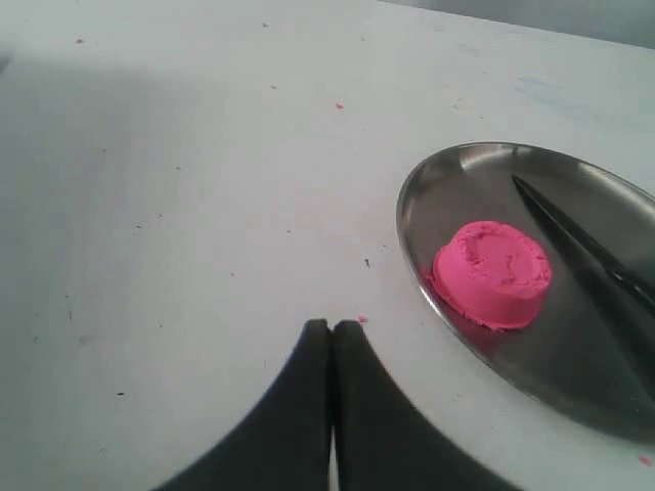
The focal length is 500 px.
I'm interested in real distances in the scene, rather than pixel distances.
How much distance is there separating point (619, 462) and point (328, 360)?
0.24 metres

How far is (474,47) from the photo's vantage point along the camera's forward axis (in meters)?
0.64

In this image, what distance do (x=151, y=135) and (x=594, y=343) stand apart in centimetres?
33.4

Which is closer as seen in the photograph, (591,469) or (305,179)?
(591,469)

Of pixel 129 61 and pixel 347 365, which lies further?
pixel 129 61

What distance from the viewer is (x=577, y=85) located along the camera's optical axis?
0.61 meters

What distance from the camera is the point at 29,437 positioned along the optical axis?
0.700 feet

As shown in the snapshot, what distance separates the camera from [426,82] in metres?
0.54

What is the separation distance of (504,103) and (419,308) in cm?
32.2

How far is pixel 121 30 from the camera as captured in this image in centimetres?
48.9

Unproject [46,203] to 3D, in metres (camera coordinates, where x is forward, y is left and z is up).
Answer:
(0.308, 0.169, 0.012)

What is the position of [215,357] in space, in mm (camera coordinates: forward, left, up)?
(256, 56, -68)

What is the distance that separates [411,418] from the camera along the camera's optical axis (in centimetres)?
7.7

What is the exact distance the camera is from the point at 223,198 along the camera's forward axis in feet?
1.12

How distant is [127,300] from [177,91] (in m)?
0.22

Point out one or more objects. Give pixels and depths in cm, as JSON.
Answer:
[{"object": "plate", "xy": [420, 194], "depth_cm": 38.4}, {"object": "knife", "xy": [583, 246], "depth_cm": 38.5}, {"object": "dough", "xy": [492, 275], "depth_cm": 30.1}]

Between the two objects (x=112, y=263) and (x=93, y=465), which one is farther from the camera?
(x=112, y=263)

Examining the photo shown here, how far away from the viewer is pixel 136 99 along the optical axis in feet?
1.34
